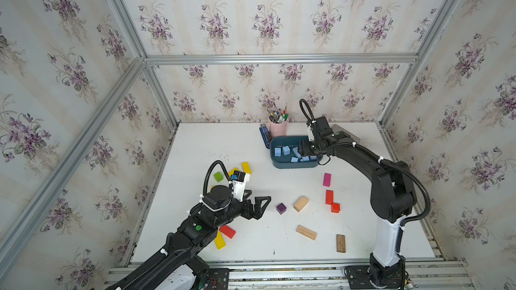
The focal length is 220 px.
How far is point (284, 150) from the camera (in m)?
1.069
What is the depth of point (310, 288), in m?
0.737
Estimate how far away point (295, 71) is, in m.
1.049
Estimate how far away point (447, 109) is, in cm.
85.4
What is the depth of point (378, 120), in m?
1.275
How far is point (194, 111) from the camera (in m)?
1.200
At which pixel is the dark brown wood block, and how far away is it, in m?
(340, 239), 0.826 m
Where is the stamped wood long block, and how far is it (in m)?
(301, 230), 0.844 m
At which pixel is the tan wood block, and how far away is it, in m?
(303, 200), 0.919 m
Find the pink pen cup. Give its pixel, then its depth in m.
(275, 129), 1.132 m
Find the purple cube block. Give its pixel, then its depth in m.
(281, 208), 0.890 m
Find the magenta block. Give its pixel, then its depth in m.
(327, 177), 1.002 m
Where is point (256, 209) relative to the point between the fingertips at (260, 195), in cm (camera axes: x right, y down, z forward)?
-0.8, 1.8, -9.9
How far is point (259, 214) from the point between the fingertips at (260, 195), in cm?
10.3
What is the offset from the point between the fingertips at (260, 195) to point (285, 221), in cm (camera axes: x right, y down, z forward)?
9.2, 12.8, 11.1
